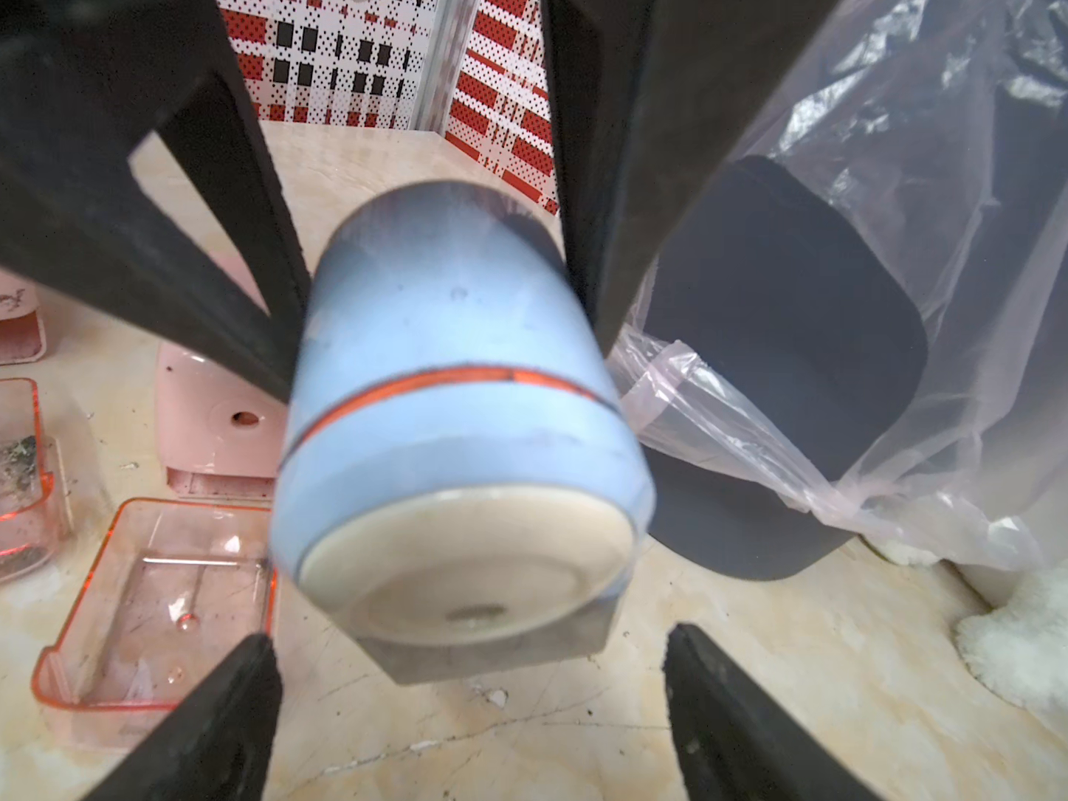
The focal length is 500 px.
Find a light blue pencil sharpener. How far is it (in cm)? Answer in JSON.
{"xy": [464, 488], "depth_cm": 5.7}
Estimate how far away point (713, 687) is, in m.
0.078
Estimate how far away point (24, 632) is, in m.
0.154
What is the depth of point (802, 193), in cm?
14.1
